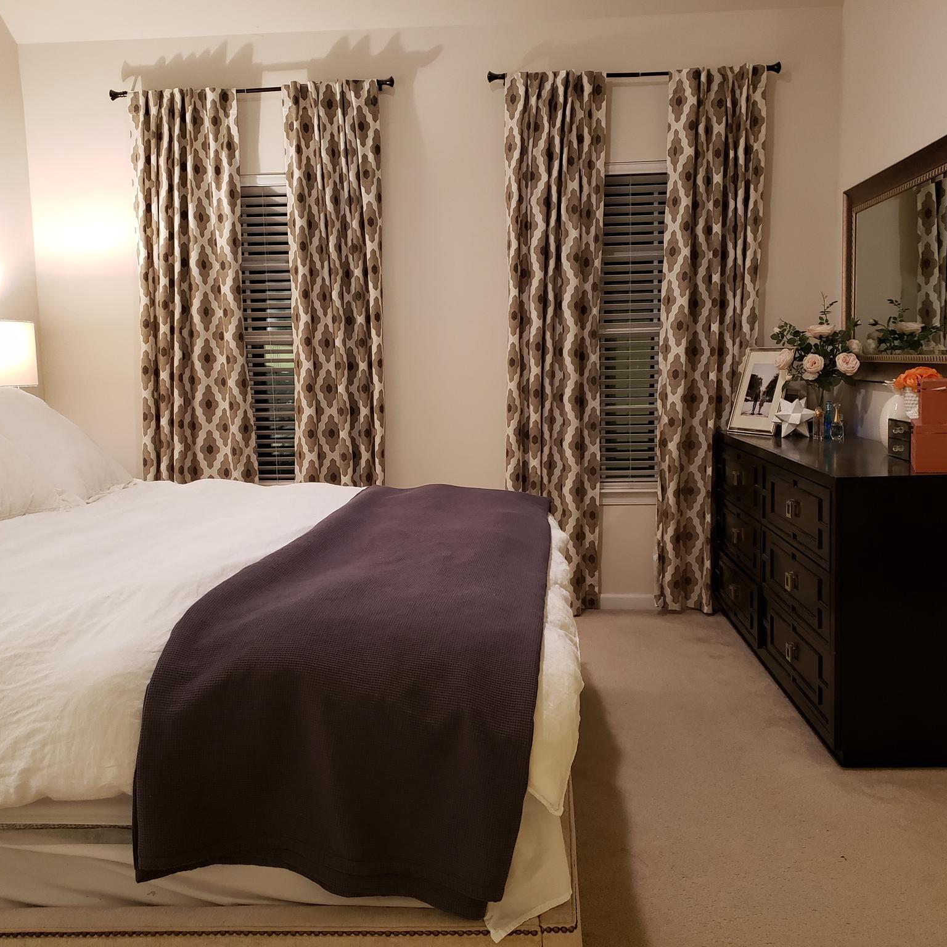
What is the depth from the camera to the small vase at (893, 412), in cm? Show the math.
Edges: (895, 390), (885, 445)
Physical span across the view ~ 19.4 cm
Span in pixels = sqrt((895 - 885)**2 + (445 - 390)**2) = 56 px
Focal length ~ 950 px
Distance = focal length * physical span / span in pixels = 950 * 19.4 / 56 = 329.1 cm
